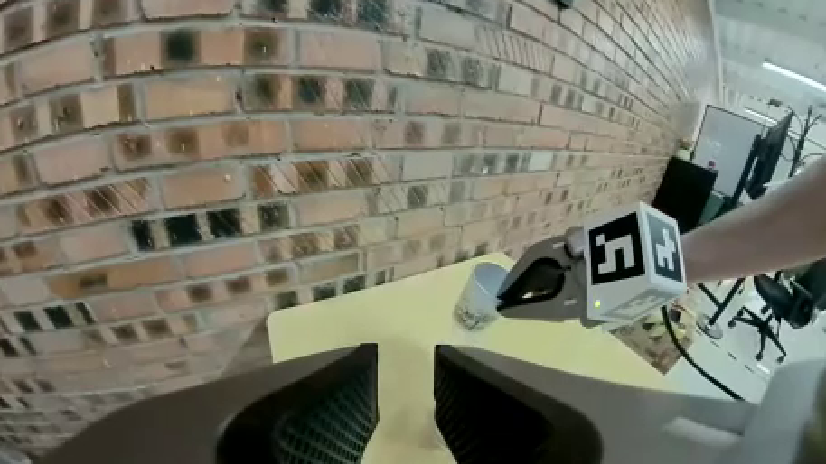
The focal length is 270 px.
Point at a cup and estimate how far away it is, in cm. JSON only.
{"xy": [476, 307], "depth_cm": 33.3}
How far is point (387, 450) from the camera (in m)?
0.282
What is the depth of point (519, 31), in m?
0.457
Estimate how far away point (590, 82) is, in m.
0.647
